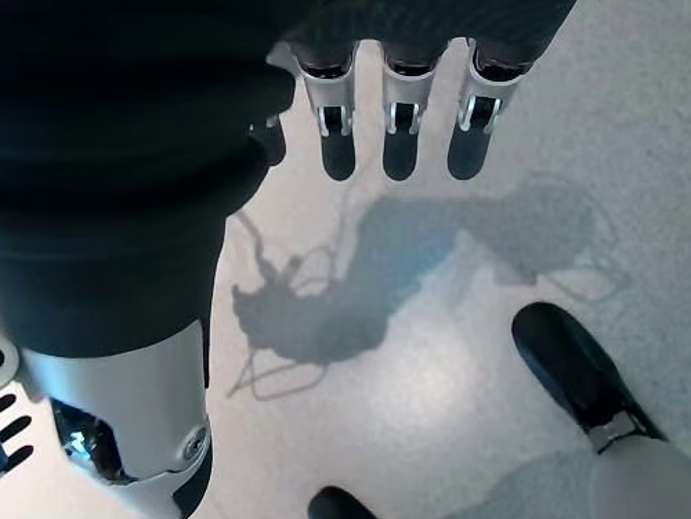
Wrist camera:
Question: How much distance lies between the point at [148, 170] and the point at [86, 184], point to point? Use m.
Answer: 0.008

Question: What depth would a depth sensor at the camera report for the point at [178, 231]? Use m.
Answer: 0.071

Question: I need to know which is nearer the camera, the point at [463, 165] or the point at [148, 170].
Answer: point at [148, 170]

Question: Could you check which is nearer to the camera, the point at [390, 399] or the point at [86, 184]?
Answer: point at [86, 184]

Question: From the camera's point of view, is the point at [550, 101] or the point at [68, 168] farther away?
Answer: point at [550, 101]

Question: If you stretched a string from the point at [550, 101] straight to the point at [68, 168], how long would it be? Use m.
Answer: 0.532

